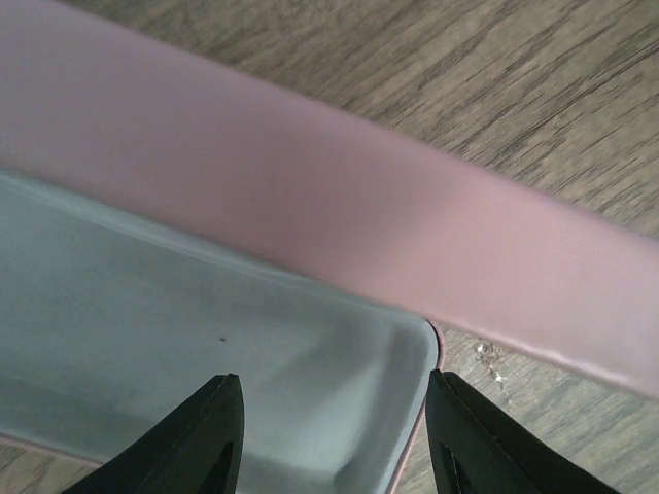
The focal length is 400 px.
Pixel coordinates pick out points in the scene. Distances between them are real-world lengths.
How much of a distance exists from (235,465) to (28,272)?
0.078m

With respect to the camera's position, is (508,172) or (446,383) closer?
(446,383)

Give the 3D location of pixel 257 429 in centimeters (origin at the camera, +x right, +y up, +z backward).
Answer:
(-2.3, -5.5, -12.3)

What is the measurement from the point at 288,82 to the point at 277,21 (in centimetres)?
1.7

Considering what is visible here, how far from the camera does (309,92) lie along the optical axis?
0.365ft

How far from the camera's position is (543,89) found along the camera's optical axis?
11.4 centimetres

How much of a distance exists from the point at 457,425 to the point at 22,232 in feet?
0.389

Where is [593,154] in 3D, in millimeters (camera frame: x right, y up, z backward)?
(76, 28, -117)

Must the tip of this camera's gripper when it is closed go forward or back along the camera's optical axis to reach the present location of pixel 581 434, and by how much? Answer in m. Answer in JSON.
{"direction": "forward", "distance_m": 0.032}

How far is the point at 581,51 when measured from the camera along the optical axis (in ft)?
0.372

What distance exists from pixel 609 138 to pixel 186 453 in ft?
0.438

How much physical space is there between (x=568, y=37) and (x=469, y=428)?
11.0 centimetres

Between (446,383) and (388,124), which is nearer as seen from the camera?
(446,383)

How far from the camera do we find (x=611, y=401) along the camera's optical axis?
0.127m

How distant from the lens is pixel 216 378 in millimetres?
86

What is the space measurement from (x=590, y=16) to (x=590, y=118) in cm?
2.8

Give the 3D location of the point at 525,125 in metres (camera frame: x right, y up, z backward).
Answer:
(0.055, 0.036, -0.115)

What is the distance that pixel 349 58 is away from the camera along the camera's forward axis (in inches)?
4.37

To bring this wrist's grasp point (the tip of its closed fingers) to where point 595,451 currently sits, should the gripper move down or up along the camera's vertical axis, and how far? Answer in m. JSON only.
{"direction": "down", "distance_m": 0.030}

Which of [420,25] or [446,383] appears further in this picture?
[420,25]

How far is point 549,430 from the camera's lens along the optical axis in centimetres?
12.7

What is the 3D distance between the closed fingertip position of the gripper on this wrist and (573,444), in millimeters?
87

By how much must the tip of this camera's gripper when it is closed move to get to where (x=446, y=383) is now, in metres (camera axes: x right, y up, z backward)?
(0.023, 0.007, 0.011)

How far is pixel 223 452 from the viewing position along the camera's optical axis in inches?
3.14

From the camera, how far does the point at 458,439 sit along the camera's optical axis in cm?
7.2
